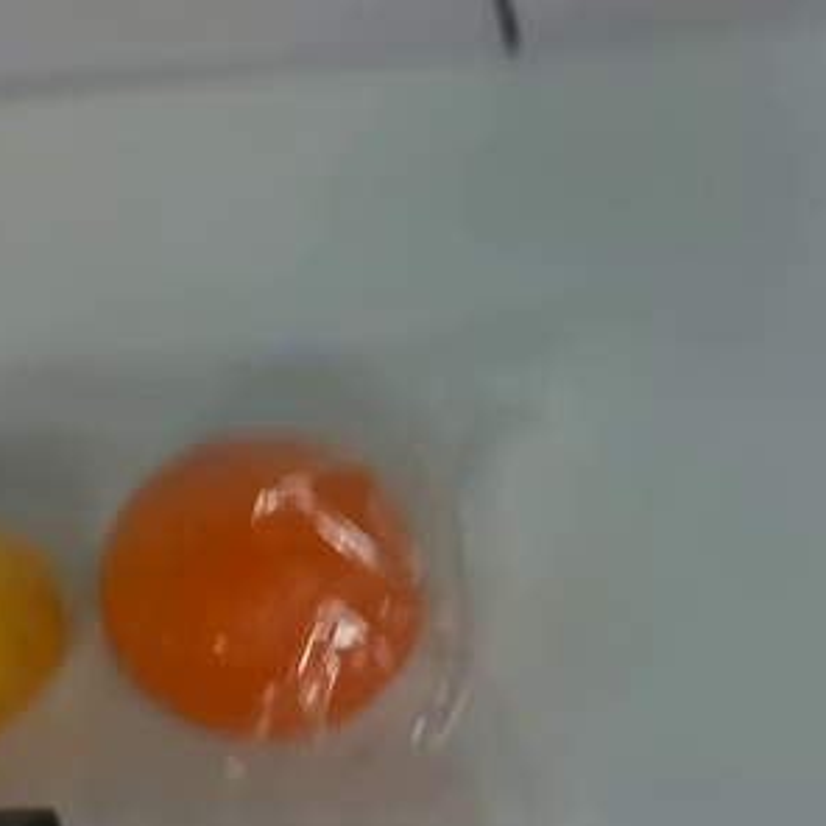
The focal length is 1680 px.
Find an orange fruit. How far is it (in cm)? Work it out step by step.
Pixel: (258, 587)
Edge pixels: (101, 588), (425, 588)
Apparent size = 425 − 101 = 324 px
Physical size ≈ 7.9 cm
Depth = focal length × physical size ÷ apparent size = 1680 × 7.9 ÷ 324 = 41.0 cm
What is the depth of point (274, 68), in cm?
53.6
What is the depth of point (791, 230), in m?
0.488
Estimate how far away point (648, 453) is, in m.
0.463
